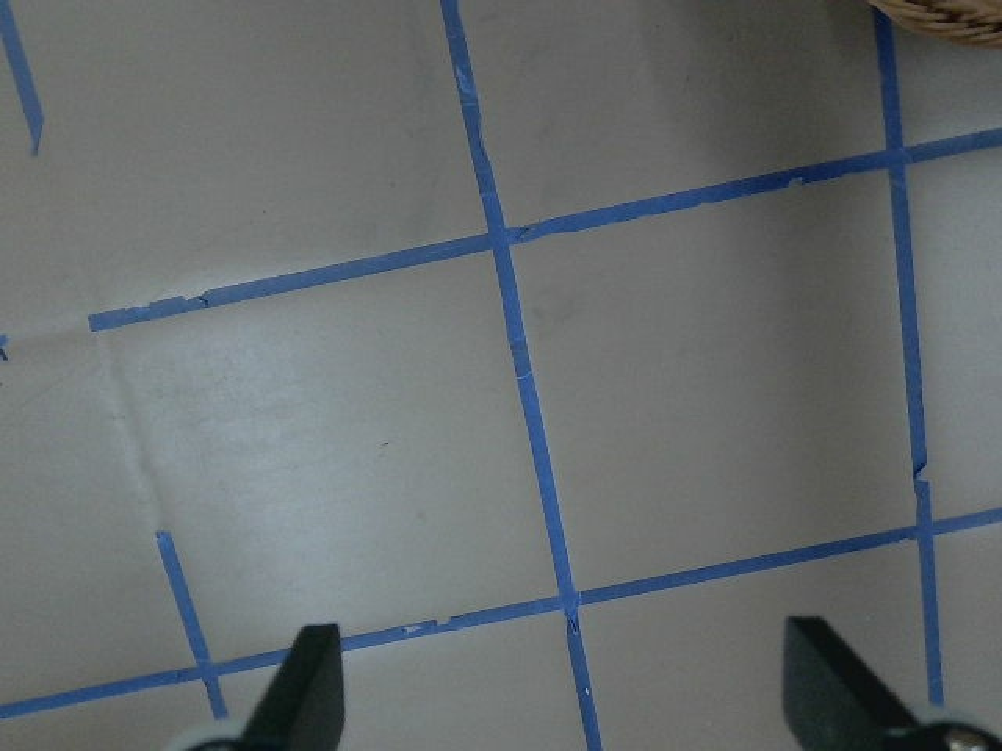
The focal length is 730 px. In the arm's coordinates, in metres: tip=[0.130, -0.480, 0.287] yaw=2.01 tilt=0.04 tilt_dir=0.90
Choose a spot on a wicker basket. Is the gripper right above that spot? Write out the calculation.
Wicker basket: pixel (976, 30)
Where the gripper would land: (516, 401)
Error right in the picture ≈ 0.215 m
Error up in the picture ≈ 0.185 m
Picture right, in the arm's axes = (cos(yaw), sin(yaw)) = (cos(2.01), sin(2.01)) = (-0.425, 0.905)
Picture up, in the arm's axes = (-sin(yaw), cos(yaw)) = (-0.905, -0.425)
Move = error right × picture right + error up × picture up = 0.215 × (-0.425, 0.905) + 0.185 × (-0.905, -0.425) = (-0.259, 0.116) m
Goal = tip + move = (0.130, -0.480) + (-0.259, 0.116) = (-0.129, -0.364) m
Length of the move = √((-0.259)² + 0.116²) = 0.284 m
Lined up (within 0.02 m)? 0.284 ≥ 0.02, so no
